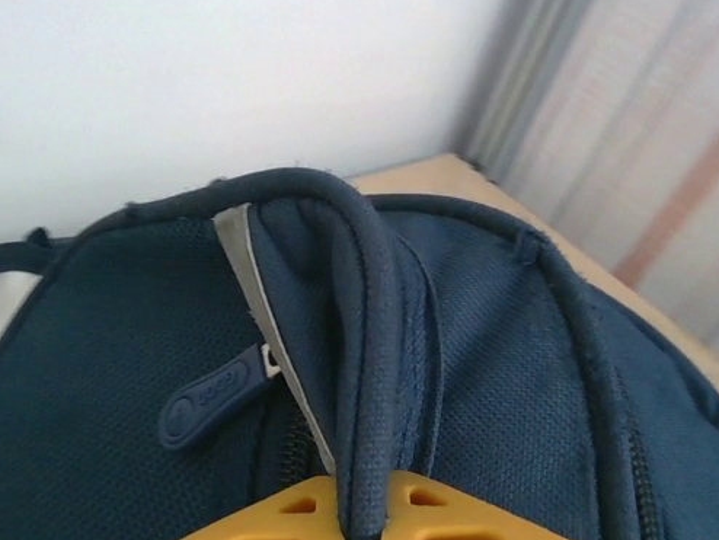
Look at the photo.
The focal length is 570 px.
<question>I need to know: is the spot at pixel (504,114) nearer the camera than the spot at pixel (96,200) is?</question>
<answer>no</answer>
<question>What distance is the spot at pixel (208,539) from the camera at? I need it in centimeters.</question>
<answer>6.9 cm</answer>
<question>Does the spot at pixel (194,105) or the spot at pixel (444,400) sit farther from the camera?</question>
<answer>the spot at pixel (194,105)</answer>
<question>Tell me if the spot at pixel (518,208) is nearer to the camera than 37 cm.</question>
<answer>no</answer>
